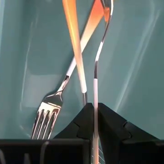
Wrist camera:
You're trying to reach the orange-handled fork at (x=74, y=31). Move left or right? Left.
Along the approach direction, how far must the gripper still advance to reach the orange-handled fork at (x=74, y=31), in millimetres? 20 millimetres.
